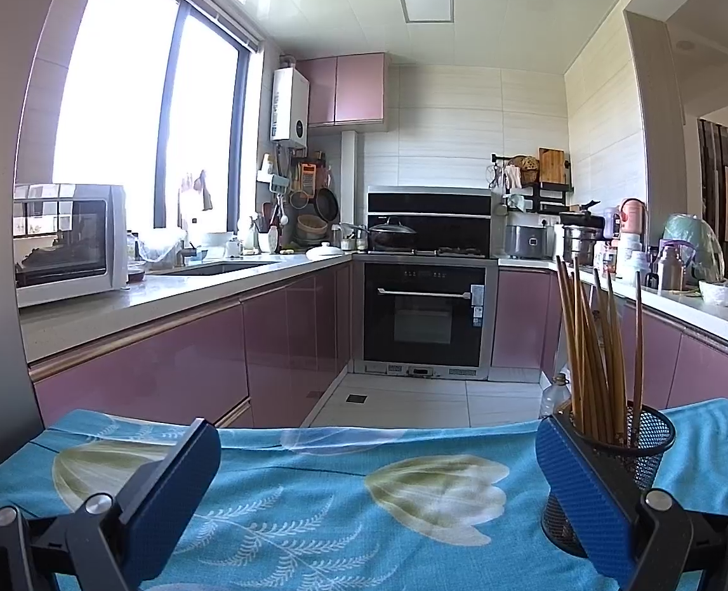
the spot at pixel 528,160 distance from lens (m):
2.61
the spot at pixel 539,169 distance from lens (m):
2.62
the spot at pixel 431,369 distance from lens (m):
2.49
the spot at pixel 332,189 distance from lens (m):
2.97
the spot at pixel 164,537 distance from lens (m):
0.07
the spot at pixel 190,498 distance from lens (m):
0.09
